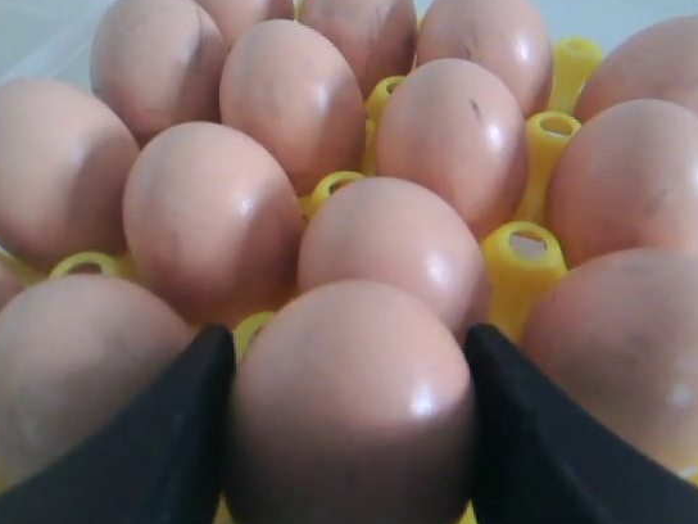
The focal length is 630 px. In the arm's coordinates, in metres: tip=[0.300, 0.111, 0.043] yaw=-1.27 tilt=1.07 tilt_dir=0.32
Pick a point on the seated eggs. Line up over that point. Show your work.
Seated eggs: at (386, 243)
Spot straight below the gripper: (350, 371)
Error right in the image ≈ 0.008 m
Error up in the image ≈ 0.018 m
Image right, in the arm's axes = (cos(yaw), sin(yaw)) = (cos(-1.27), sin(-1.27)) = (0.296, -0.955)
Image up, in the arm's axes = (-sin(yaw), cos(yaw)) = (0.955, 0.296)
Move = error right * image right + error up * image up = 0.008 * (0.296, -0.955) + 0.018 * (0.955, 0.296) = (0.020, -0.002) m
Goal = tip + move = (0.300, 0.111) + (0.020, -0.002) = (0.320, 0.109) m
Length of the move = sqrt(0.020^2 + (-0.002)^2) = 0.02010 m
Already lined up (within 0.02 m)? 0.02010 >= 0.02, so no
